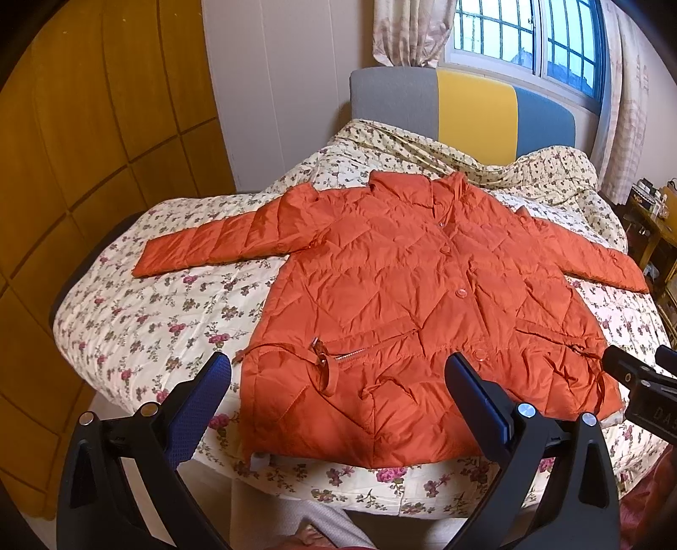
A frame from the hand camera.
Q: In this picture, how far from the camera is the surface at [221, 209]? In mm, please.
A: It's roughly 605 mm from the lens.
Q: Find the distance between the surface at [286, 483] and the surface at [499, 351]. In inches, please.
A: ~11.1 in
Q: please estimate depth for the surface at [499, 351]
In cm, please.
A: 25.9 cm from the camera.
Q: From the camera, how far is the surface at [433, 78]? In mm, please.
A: It's 811 mm away.
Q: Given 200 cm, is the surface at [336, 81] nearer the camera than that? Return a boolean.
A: True
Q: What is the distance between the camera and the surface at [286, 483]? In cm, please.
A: Its depth is about 21.3 cm.
